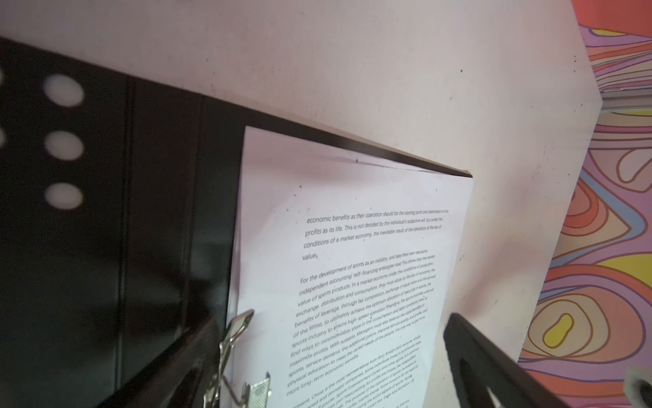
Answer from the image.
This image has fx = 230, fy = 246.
In the image from the wrist camera, what shift lines the gripper up on the spine clip at (236, 339)?
1. right by 4 cm, down by 2 cm 2. right by 4 cm, up by 2 cm 3. left by 4 cm, up by 2 cm 4. left by 4 cm, down by 2 cm

4.

Work out how much the end effector should move sideways and vertically to point at the files at (352, 198).
1. right by 2 cm, up by 3 cm 2. right by 2 cm, down by 3 cm

1.

How much further along its pointing direction must the tool tip go to reach the level of the files at (352, 198)?
1. 4 cm 2. 6 cm

2.

